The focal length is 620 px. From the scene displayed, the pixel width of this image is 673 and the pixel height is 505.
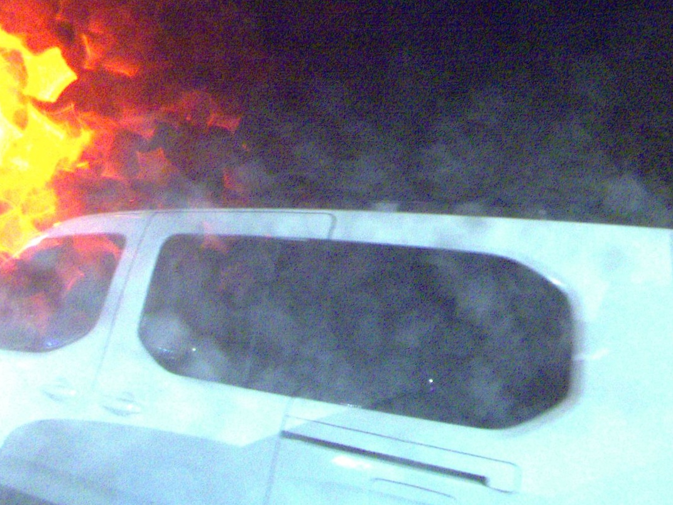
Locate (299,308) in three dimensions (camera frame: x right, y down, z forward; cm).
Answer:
(-12, 18, 203)

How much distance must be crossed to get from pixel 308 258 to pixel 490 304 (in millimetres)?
678

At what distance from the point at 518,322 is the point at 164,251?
146cm

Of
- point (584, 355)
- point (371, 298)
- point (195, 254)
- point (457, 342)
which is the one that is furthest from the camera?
point (195, 254)

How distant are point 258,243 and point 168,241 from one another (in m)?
0.44

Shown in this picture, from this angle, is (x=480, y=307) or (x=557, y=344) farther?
(x=480, y=307)

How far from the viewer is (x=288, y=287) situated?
6.79ft

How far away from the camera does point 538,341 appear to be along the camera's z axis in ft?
4.99

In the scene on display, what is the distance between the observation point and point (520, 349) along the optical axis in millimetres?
1583

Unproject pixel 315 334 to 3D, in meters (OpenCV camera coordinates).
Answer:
(-0.06, 0.25, 1.94)

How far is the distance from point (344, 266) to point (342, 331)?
20 cm

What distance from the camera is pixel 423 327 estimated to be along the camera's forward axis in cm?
175

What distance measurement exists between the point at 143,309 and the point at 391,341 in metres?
1.04

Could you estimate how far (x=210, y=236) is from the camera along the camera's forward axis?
7.79ft

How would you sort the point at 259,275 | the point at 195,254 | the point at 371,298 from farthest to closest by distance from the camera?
the point at 195,254 > the point at 259,275 > the point at 371,298

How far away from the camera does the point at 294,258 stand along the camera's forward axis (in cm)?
212

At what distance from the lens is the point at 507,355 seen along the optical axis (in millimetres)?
1593

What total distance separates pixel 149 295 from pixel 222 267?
0.36 meters

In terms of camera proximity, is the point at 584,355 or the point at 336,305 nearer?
the point at 584,355

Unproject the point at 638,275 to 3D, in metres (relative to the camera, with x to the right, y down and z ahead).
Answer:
(0.73, 0.05, 1.44)

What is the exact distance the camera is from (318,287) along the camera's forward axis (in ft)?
6.49

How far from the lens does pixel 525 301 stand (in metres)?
1.63

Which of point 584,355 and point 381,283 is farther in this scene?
point 381,283
